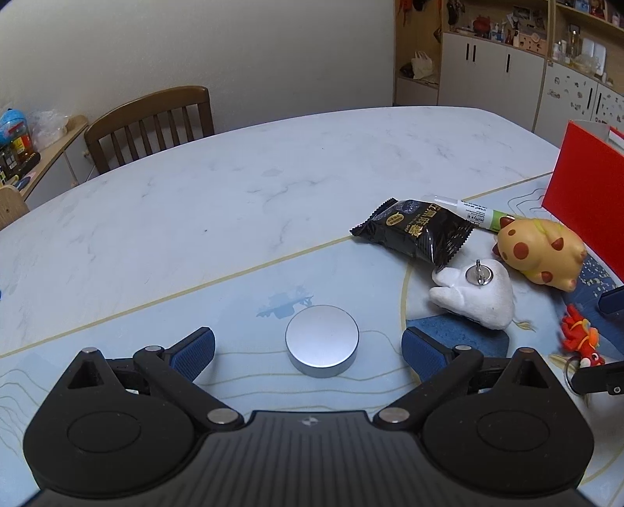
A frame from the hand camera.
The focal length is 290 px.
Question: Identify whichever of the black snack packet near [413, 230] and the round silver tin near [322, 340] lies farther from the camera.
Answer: The black snack packet.

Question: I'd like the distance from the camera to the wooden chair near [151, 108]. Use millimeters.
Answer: 758 millimeters.

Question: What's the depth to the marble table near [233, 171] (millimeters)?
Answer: 314 millimeters.

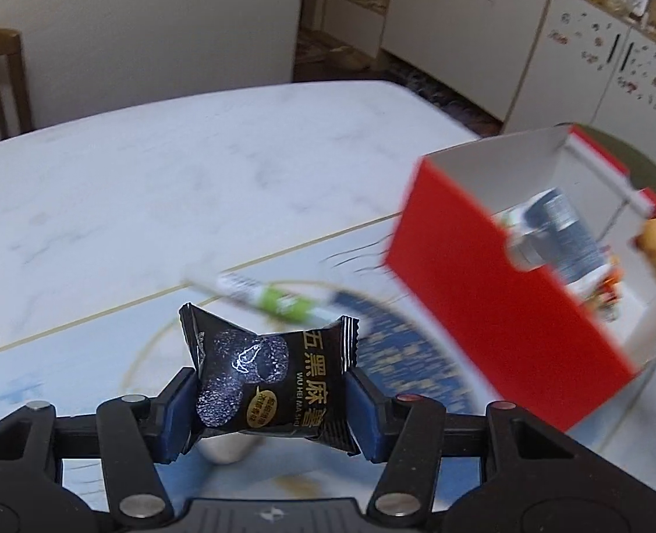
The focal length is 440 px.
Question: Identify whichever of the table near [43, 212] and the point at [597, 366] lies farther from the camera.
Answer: The table near [43, 212].

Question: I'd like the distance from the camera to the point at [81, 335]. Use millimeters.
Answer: 268 millimeters.

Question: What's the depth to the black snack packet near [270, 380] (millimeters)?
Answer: 137 millimeters.

